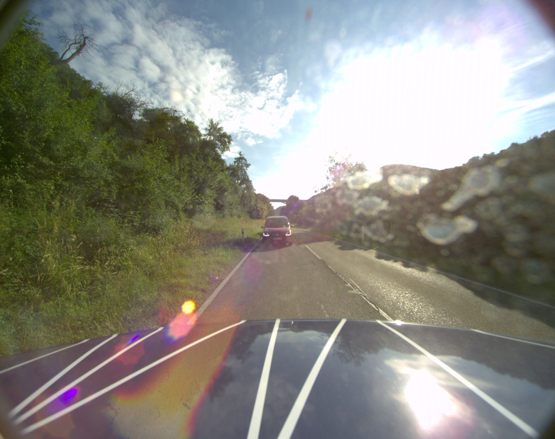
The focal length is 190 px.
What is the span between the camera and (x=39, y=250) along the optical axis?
374 centimetres

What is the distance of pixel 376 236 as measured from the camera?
17621 millimetres

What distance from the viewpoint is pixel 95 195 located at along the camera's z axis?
272 inches

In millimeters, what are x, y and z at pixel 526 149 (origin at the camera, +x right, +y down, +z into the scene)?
(7841, -2271, 6163)

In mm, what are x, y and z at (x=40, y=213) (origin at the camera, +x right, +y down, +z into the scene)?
(-6084, -201, 4984)

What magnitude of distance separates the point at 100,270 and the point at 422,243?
1385 centimetres

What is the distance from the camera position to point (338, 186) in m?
30.0

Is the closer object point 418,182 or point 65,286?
point 65,286

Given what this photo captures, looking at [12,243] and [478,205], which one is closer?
[12,243]

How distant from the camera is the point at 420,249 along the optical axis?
11574mm

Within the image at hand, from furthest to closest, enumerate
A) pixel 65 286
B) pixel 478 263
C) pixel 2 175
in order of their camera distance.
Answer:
pixel 478 263
pixel 2 175
pixel 65 286

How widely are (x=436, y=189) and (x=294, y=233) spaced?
14.5 metres

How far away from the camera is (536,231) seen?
6.52 m

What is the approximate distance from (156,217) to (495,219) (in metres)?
13.3

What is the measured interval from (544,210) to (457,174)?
11.9 ft

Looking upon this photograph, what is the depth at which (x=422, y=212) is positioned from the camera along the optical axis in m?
11.1

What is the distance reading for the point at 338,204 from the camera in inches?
1239

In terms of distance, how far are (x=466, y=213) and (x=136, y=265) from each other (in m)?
12.6

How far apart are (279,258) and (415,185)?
12.0 meters

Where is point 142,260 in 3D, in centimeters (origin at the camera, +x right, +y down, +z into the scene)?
(-357, 102, 512)

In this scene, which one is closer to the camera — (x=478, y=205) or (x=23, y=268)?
(x=23, y=268)

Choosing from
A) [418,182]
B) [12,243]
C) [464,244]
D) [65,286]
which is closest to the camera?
[65,286]

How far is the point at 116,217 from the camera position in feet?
22.1
